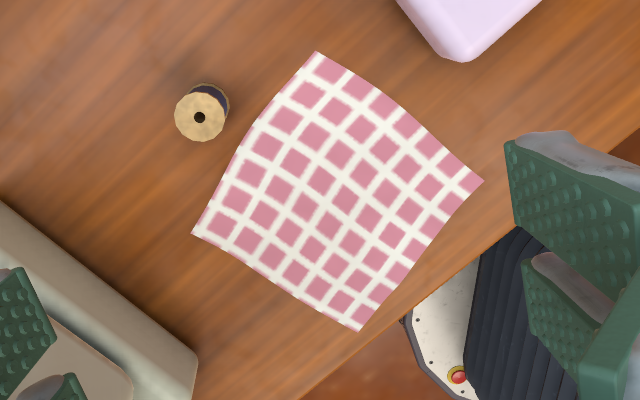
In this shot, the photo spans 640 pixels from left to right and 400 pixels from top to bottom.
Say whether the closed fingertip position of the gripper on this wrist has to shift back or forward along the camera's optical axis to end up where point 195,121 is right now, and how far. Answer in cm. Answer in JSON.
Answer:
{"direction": "forward", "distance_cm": 18.6}

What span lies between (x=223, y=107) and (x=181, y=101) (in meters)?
0.027

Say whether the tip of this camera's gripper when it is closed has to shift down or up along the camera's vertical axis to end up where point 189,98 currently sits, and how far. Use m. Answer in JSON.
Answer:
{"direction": "up", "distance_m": 0.084}

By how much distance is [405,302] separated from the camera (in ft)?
1.380

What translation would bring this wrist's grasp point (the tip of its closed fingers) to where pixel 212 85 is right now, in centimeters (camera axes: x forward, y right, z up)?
(21.7, -6.3, 9.9)

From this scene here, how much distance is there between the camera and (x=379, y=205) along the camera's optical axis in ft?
1.274

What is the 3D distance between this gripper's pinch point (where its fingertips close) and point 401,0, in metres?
0.242

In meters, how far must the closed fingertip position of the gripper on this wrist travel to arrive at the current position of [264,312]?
0.294

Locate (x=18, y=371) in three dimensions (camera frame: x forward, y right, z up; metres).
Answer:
(0.111, -0.064, -0.036)

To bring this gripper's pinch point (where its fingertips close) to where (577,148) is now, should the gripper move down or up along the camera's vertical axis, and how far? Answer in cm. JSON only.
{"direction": "up", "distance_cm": 3.4}

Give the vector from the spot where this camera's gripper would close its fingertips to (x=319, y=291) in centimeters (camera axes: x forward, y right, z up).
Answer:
(28.2, 0.7, -4.8)

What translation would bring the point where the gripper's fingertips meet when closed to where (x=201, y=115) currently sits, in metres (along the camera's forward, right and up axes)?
(0.206, -0.068, 0.078)

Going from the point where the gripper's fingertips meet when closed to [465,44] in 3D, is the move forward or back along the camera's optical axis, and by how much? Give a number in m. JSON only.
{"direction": "forward", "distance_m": 0.178}

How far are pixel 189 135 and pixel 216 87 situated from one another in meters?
0.047

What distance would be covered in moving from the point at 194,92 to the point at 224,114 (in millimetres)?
21

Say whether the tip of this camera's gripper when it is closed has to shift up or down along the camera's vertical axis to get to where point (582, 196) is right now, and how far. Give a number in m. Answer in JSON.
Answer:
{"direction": "up", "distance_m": 0.024}

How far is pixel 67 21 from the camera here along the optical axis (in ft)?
1.069

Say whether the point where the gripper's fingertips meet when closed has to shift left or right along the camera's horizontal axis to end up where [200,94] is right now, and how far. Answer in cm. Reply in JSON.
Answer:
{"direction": "left", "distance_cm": 6.3}

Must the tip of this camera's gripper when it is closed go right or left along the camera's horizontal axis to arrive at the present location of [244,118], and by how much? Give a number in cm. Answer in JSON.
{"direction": "left", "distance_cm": 4.4}

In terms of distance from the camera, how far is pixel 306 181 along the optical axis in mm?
376
